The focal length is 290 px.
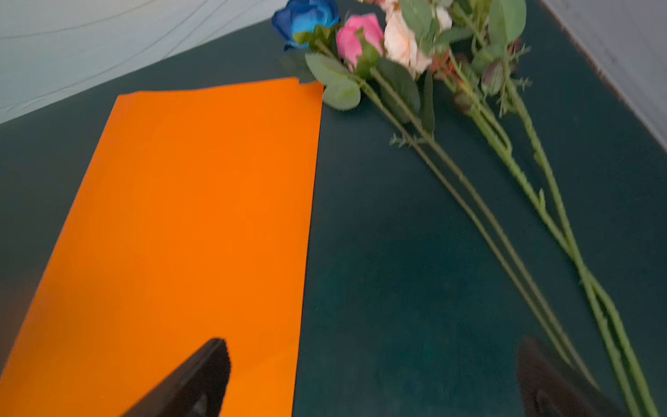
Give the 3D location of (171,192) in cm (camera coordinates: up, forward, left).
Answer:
(1.8, 34.4, 17.6)

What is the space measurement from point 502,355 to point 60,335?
0.398m

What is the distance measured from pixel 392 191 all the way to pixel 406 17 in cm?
15.3

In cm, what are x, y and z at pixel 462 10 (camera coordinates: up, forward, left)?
(18.9, 27.6, -13.1)

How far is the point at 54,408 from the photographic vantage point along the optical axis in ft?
0.966

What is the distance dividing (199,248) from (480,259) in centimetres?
26.4

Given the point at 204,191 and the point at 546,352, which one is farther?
the point at 204,191

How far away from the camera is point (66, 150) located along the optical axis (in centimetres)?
41.5

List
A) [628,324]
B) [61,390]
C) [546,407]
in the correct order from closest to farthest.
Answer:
[546,407]
[628,324]
[61,390]

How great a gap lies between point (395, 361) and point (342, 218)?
11.9 centimetres

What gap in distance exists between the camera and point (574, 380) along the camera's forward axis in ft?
0.221

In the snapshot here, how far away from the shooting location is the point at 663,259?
0.654ft

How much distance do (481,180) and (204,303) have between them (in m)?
0.274

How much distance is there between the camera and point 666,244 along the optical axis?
0.661 ft

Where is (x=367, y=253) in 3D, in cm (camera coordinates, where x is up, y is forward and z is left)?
(-3.7, 26.2, -3.1)

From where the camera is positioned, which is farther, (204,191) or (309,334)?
(204,191)

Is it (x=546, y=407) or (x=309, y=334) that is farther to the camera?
(x=309, y=334)

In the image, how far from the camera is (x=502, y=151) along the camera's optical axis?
254 mm

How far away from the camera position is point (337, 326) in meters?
0.250

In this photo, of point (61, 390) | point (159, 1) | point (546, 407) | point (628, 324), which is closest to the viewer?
point (546, 407)

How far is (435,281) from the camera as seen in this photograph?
0.240 m

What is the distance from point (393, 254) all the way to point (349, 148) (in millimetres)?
112

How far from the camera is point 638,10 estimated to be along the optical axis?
0.757ft
